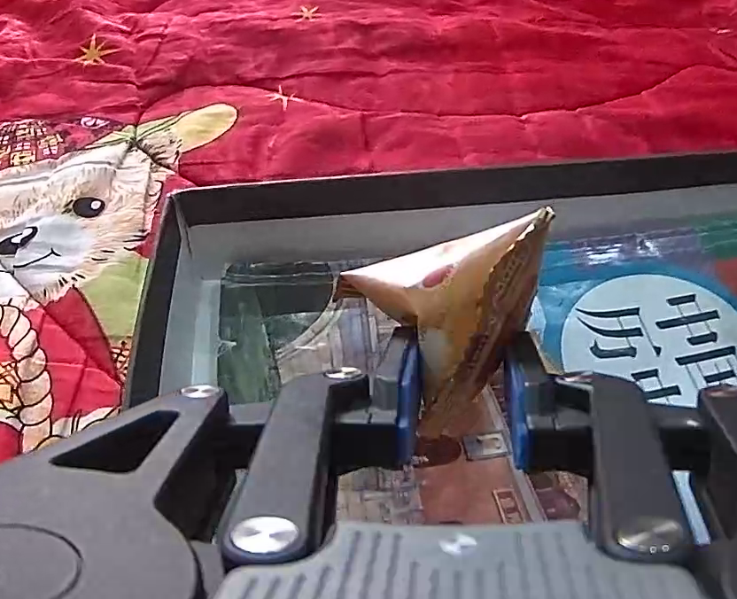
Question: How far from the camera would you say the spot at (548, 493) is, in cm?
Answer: Roughly 17.4 cm from the viewpoint.

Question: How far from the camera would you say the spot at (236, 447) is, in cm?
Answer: Roughly 9.6 cm from the viewpoint.

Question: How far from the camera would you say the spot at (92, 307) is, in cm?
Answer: Roughly 22.8 cm from the viewpoint.

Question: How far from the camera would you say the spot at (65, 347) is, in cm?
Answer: Roughly 21.7 cm from the viewpoint.

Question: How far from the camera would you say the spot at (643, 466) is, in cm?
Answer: Roughly 7.4 cm from the viewpoint.

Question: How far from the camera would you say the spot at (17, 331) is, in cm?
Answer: Roughly 22.0 cm from the viewpoint.

